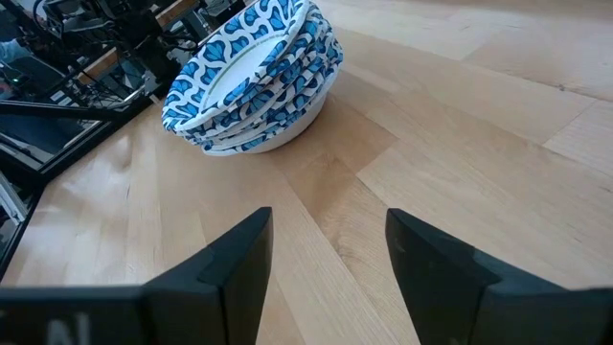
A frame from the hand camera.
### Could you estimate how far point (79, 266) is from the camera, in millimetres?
~356 mm.

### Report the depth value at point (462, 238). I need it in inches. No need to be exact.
~7 in.

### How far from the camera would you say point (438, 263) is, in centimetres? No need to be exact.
~8 cm.

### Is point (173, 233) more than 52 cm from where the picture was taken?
No.

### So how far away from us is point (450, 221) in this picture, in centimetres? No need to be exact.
~19 cm.

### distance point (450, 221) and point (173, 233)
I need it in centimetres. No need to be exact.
~25 cm.

